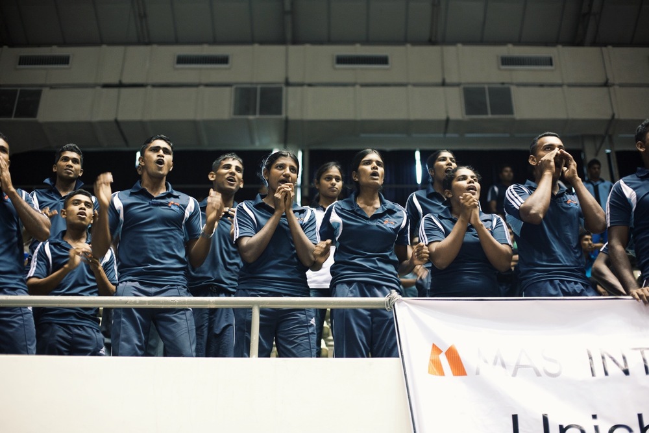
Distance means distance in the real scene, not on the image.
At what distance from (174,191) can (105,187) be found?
381mm

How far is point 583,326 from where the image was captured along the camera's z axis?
2676mm

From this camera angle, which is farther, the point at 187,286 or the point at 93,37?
the point at 93,37

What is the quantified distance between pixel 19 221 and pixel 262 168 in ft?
4.73

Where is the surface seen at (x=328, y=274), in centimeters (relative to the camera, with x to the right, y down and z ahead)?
(2, 38, 384)

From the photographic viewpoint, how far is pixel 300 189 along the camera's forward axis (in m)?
9.53

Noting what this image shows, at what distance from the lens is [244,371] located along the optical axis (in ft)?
8.82

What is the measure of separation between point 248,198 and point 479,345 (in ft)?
24.0

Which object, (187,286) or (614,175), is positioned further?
(614,175)

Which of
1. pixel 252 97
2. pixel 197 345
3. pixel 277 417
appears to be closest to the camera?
pixel 277 417

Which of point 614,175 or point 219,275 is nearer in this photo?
point 219,275

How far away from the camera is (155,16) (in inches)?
363

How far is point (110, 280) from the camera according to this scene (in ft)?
11.8

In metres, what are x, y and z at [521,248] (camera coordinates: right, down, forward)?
(1.09, 0.18, 3.27)

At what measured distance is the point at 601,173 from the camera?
932 cm

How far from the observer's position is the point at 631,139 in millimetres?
9820

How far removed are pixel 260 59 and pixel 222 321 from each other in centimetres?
684

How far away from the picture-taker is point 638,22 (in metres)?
9.34

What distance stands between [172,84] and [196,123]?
2.51 feet

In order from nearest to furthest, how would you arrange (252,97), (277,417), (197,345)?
(277,417)
(197,345)
(252,97)

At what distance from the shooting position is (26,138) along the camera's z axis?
923 cm

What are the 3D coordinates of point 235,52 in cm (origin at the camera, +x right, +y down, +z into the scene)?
(-141, -261, 938)

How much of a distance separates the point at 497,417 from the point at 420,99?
23.6 ft
